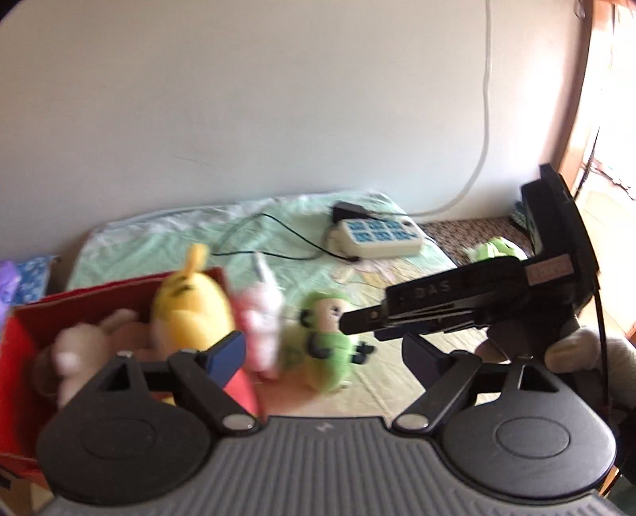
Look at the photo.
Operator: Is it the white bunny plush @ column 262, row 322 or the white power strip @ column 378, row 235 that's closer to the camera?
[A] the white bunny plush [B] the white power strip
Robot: [A]
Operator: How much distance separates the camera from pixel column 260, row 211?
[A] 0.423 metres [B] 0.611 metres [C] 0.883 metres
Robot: [B]
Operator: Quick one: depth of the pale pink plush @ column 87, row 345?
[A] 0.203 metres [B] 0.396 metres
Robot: [A]
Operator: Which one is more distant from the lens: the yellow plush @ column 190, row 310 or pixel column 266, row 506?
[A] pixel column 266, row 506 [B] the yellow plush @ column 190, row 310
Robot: [B]
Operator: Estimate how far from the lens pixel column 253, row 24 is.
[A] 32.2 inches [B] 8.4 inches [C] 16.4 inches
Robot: [C]
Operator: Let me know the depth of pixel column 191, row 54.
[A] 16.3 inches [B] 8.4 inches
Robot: [A]
